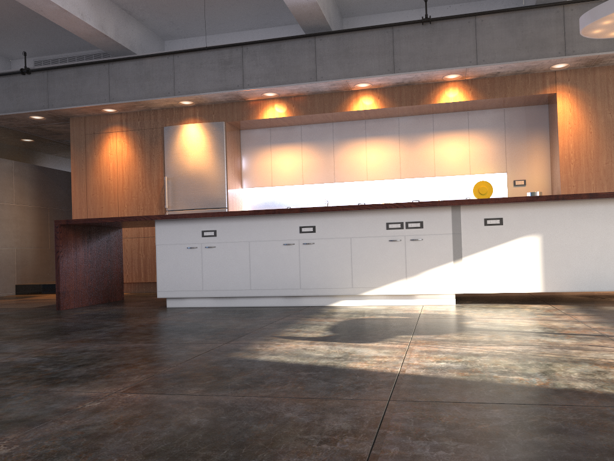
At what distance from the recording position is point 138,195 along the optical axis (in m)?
7.93

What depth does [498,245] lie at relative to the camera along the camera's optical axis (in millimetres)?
4817

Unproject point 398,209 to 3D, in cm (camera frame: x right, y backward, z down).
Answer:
(65, -501, -30)

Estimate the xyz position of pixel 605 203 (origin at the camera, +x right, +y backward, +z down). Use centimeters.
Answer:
(240, -463, -33)

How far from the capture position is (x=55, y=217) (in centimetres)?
936

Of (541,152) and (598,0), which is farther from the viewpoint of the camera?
(541,152)

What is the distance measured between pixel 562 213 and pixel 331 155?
12.8ft

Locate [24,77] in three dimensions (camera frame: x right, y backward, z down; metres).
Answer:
(-4.49, -7.80, -2.41)

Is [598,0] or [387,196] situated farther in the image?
[387,196]

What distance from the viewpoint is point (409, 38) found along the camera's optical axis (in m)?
6.61

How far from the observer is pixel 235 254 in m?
5.35

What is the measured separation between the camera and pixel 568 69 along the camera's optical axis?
6.66 m

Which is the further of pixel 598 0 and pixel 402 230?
pixel 598 0

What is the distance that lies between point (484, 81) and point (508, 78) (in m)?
0.30

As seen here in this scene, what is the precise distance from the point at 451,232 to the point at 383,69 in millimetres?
2769

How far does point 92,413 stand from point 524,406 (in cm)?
149

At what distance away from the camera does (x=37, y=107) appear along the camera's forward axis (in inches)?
305

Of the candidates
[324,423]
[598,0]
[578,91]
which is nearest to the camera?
[324,423]

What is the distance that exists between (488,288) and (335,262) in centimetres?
144

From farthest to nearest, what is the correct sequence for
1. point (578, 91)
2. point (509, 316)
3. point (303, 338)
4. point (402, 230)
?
1. point (578, 91)
2. point (402, 230)
3. point (509, 316)
4. point (303, 338)

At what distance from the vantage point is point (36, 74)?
776 centimetres

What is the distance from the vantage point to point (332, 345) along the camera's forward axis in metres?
3.04

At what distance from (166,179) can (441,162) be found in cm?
397
